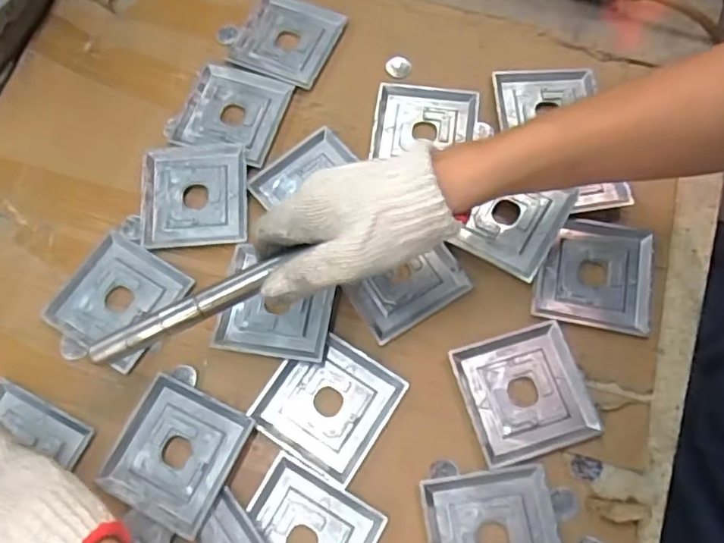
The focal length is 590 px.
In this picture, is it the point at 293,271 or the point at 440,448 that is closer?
the point at 293,271

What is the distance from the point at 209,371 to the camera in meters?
0.46

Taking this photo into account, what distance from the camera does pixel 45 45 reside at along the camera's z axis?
0.56 meters

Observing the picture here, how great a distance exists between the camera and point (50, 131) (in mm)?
527

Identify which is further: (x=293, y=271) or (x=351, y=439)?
(x=351, y=439)

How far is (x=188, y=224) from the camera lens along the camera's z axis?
1.610 feet

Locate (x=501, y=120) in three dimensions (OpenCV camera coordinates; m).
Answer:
(0.121, -0.131, 0.508)

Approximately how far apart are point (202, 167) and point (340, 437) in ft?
0.84

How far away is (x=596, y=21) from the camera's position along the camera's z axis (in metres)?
0.55

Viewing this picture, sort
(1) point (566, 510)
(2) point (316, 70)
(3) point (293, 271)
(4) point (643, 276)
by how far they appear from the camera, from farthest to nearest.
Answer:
(2) point (316, 70), (4) point (643, 276), (1) point (566, 510), (3) point (293, 271)

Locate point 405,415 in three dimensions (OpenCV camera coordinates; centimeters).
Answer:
(3.2, 10.7, 43.5)

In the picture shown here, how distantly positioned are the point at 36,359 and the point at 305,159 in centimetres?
27.0

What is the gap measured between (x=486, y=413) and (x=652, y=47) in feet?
1.21

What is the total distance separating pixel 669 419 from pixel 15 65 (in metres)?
0.65

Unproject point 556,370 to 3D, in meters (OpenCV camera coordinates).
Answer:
(0.148, 0.075, 0.447)

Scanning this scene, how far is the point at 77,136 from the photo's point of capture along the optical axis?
0.53 metres

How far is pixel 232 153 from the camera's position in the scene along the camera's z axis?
0.51m

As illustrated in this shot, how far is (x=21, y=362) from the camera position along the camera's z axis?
0.46m

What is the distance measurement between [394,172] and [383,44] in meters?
0.25

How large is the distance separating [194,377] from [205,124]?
0.744ft

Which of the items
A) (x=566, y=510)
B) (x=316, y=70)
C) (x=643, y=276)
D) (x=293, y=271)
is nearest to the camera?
(x=293, y=271)

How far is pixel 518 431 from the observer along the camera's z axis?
429mm

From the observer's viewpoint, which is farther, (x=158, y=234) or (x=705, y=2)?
(x=705, y=2)
